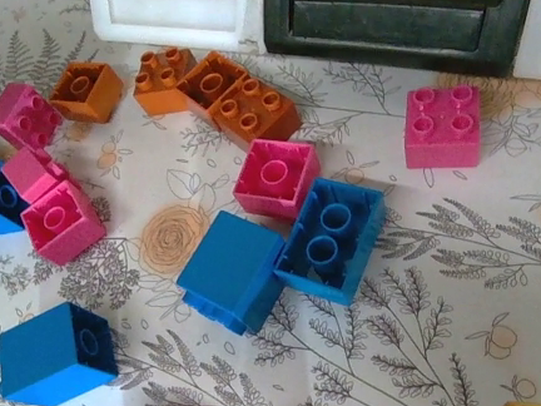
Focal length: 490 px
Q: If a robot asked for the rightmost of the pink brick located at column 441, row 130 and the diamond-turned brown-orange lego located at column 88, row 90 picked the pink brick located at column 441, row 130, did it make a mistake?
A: no
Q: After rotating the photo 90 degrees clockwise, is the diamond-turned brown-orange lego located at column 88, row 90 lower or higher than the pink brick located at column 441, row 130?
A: higher
